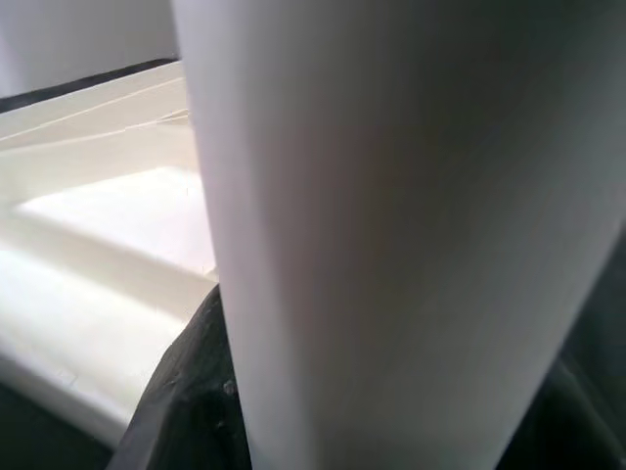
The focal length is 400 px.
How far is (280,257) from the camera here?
0.061 metres

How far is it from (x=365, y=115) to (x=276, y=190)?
0.64 inches

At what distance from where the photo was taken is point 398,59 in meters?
0.047

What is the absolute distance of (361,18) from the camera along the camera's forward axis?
0.046m

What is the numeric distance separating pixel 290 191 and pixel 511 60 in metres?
0.031

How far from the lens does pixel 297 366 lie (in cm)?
6.2

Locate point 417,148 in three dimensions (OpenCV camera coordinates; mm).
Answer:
(13, -10, 50)

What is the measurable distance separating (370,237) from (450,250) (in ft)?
0.036

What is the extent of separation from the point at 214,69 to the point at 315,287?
0.113 ft

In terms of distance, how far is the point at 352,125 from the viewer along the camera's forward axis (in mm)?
50

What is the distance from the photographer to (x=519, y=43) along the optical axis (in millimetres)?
45

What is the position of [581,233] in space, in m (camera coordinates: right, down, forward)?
(0.038, 0.001, 0.057)

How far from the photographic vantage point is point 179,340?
69 millimetres

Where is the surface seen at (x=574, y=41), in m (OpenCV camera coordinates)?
(0.029, -0.021, 0.045)

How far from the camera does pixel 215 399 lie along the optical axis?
2.37 inches

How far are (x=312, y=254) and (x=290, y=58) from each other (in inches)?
1.04

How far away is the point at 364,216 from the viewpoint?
0.054m
